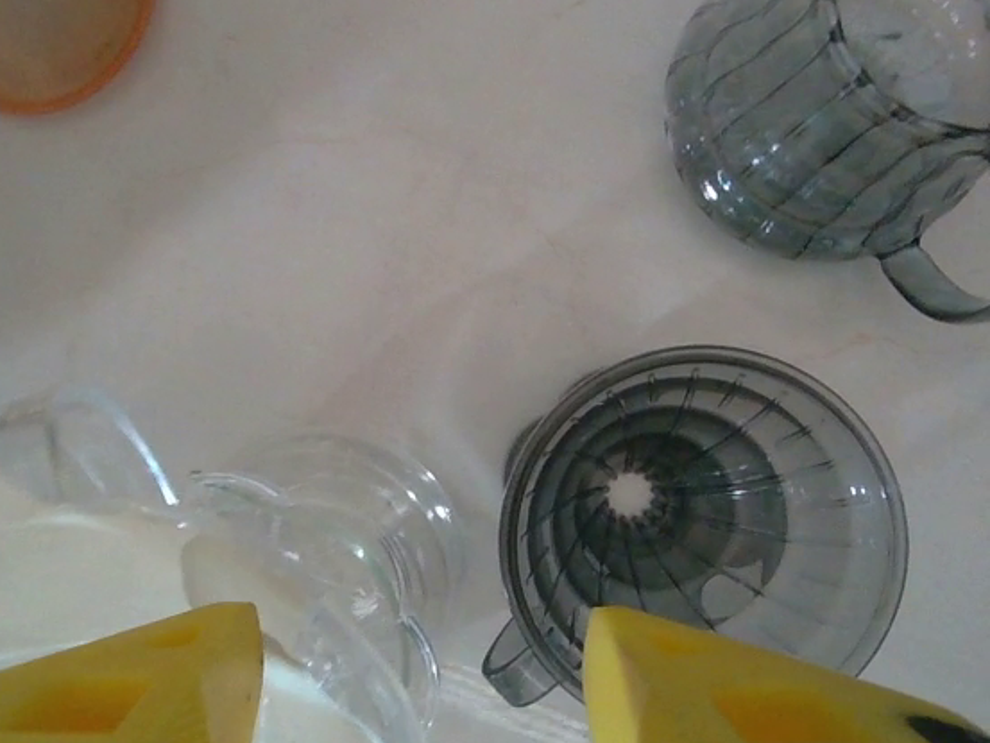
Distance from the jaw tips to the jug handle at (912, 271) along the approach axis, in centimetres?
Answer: 16.1 centimetres.
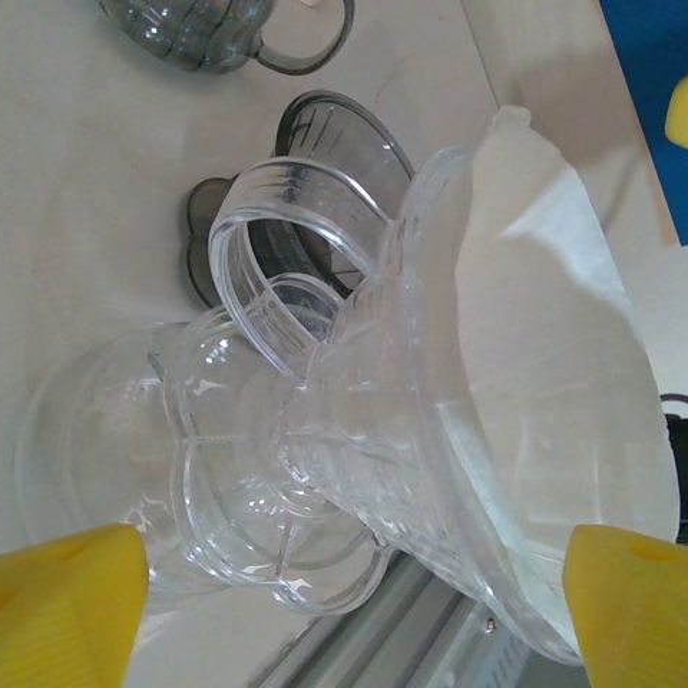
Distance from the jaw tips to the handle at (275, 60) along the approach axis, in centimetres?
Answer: 28.7 centimetres.
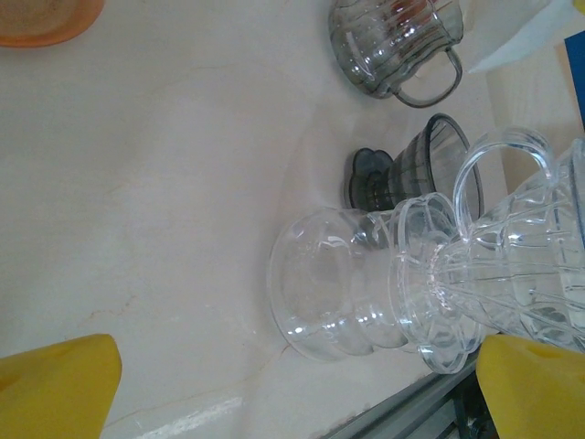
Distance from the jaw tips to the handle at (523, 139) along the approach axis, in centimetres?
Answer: 6.1 centimetres.
